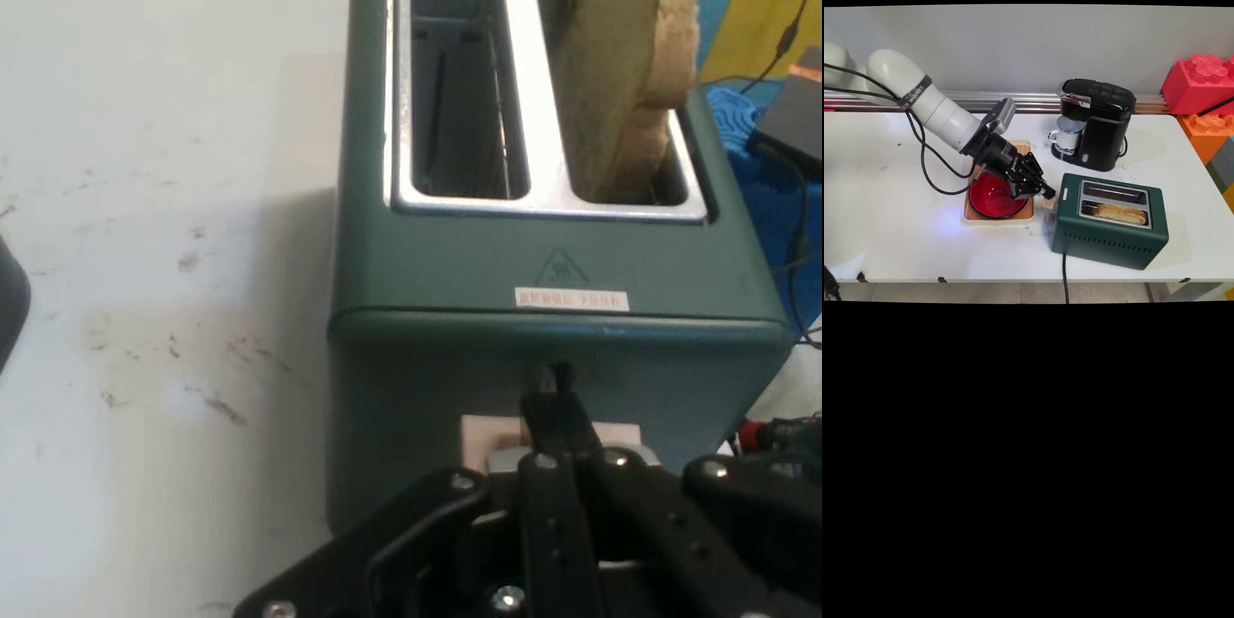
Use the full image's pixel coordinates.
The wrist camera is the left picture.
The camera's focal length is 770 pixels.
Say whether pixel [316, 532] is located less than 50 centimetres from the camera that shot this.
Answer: Yes.
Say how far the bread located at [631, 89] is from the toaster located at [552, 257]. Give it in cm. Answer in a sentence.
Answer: The segment joining the bread located at [631, 89] and the toaster located at [552, 257] has a length of 7.1 centimetres.
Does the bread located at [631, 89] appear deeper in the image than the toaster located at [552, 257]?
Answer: Yes.
